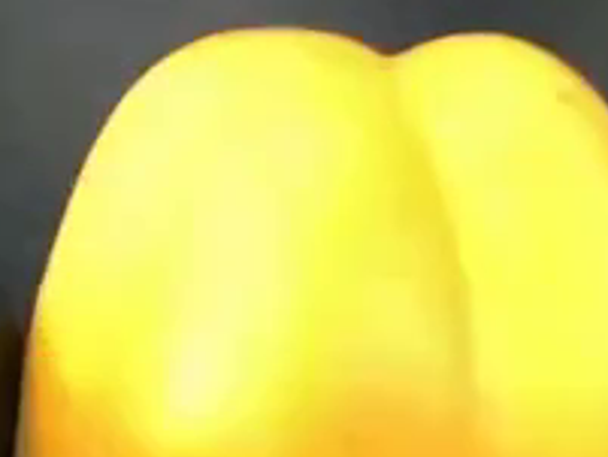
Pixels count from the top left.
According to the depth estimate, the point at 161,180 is 9 cm from the camera.
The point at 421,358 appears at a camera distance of 8 cm.
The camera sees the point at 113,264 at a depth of 9 cm.
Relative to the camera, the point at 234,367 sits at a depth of 8 cm.
